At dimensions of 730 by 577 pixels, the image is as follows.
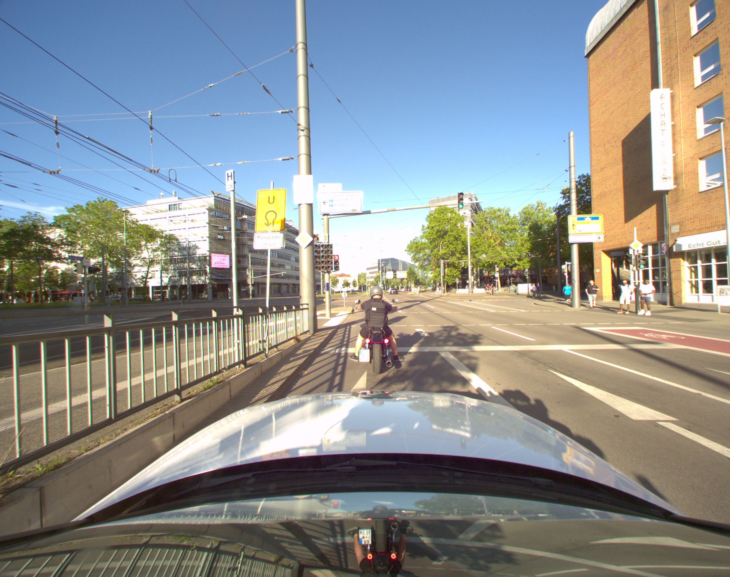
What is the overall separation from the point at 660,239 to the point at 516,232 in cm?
4969

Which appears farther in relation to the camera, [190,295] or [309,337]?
[190,295]

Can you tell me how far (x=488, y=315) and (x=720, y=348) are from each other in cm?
831

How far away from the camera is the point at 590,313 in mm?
14817

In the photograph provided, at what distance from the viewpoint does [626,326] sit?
33.0 feet

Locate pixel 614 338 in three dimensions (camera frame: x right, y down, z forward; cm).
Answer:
(694, 145, 774)

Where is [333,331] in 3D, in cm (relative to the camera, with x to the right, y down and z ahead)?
(-125, 151, 941)

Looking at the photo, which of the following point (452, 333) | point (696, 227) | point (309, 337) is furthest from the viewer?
point (696, 227)

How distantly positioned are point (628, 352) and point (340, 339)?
7.06 meters

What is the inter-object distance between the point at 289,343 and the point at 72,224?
66786 millimetres

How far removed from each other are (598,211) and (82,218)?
249 feet

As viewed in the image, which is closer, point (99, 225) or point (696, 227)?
point (696, 227)

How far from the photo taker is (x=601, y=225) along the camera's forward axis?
17.8 metres

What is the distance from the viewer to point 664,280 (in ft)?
54.9

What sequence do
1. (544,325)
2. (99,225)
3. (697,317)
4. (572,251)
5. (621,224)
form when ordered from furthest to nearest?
(99,225), (572,251), (621,224), (697,317), (544,325)

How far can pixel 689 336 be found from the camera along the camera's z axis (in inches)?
314

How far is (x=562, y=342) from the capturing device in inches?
290

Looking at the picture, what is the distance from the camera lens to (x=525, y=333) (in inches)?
348

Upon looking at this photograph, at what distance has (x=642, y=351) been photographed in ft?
20.6

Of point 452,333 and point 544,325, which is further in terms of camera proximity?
point 544,325

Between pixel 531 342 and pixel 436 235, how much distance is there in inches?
2201

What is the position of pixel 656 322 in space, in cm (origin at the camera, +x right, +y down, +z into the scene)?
(1154, 143, 1102)

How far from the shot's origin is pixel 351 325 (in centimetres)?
1127
